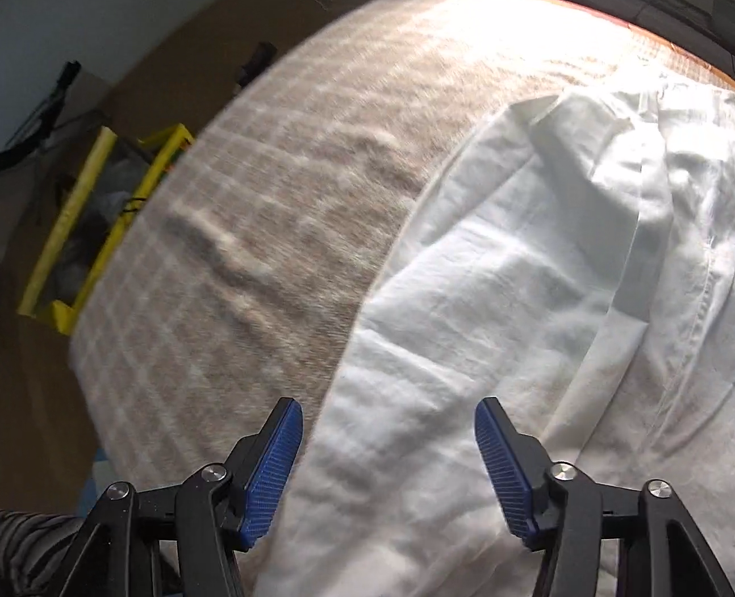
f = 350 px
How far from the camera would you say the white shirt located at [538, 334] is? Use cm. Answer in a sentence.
The picture puts the white shirt located at [538, 334] at a depth of 14cm.
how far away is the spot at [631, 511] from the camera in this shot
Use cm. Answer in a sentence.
Judging by eye, the spot at [631, 511] is 5cm from the camera.
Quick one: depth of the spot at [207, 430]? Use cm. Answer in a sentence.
Along the camera's viewing axis, the spot at [207, 430] is 17cm out.
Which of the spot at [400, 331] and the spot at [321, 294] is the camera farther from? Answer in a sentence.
As for the spot at [400, 331] and the spot at [321, 294], the farther away is the spot at [321, 294].
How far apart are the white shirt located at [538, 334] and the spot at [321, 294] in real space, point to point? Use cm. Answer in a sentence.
The distance of the white shirt located at [538, 334] from the spot at [321, 294] is about 11cm.
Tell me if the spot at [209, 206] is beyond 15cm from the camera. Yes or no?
yes
